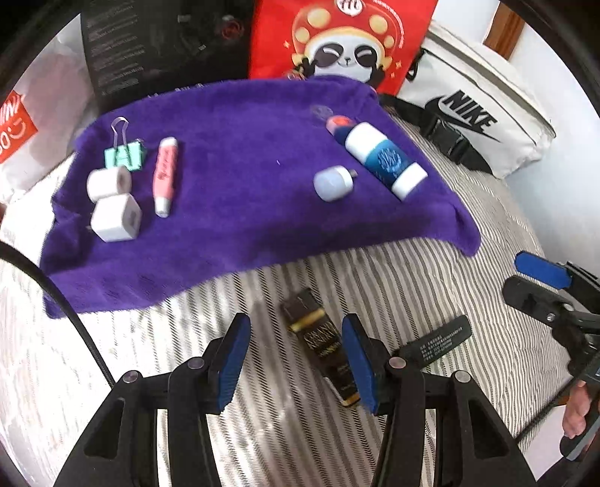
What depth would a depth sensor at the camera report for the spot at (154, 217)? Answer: Roughly 14.7 cm
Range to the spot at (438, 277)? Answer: Roughly 16.8 cm
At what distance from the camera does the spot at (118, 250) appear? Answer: Roughly 13.0 cm
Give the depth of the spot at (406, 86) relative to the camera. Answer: Roughly 25.8 cm
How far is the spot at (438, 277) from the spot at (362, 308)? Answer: Roughly 8.0 cm
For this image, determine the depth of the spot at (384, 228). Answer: Roughly 14.6 cm
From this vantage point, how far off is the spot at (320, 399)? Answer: Roughly 11.9 cm
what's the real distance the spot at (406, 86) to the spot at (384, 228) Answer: Roughly 30.4 cm
